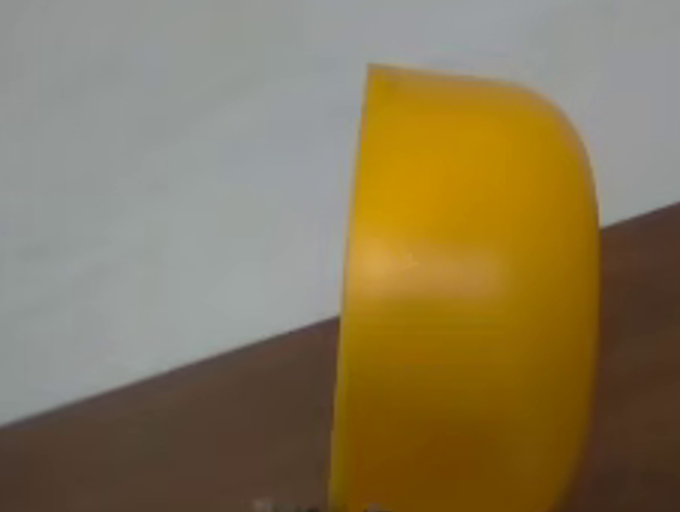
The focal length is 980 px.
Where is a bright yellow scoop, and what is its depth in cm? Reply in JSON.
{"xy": [464, 380], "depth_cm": 10.6}
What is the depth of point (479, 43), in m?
0.46
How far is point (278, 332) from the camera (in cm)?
60.6
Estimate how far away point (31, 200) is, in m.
0.57
